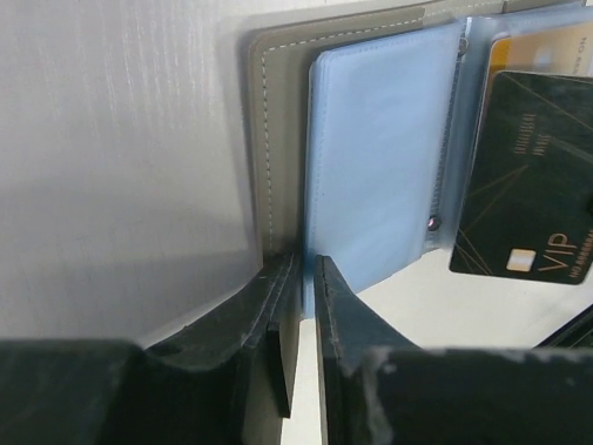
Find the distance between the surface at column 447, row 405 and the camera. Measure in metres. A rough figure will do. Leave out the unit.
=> 0.03
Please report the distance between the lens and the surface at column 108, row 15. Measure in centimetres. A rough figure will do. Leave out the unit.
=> 9
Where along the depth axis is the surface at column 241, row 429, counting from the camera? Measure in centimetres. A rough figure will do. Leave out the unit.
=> 6
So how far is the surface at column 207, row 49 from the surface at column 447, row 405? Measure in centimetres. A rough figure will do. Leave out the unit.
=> 10
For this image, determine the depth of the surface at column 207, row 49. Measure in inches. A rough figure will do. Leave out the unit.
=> 4
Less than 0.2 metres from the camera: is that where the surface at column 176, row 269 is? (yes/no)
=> yes
